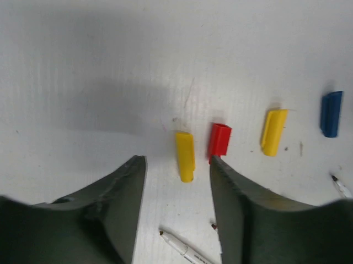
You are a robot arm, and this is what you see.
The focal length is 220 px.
The length of the blue cap at (331, 114) is what?
a) 4.0cm
b) 7.5cm
Answer: a
